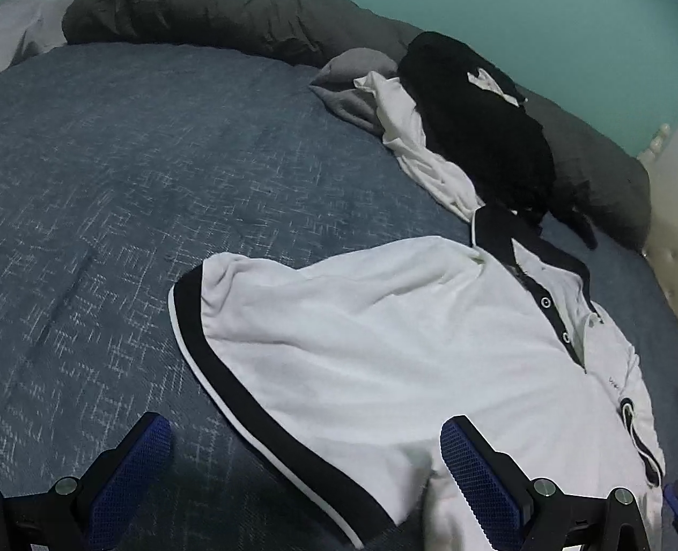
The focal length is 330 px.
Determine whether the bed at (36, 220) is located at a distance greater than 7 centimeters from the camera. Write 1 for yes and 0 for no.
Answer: 1
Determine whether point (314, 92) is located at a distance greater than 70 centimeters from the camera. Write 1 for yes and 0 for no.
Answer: 0
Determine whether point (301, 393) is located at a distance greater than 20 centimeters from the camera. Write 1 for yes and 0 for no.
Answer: 0
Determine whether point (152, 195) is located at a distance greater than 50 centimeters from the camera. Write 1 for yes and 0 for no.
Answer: 0
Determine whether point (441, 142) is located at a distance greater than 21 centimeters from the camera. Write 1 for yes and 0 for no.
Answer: 1
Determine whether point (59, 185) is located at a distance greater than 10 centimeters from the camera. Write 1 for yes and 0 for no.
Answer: 1
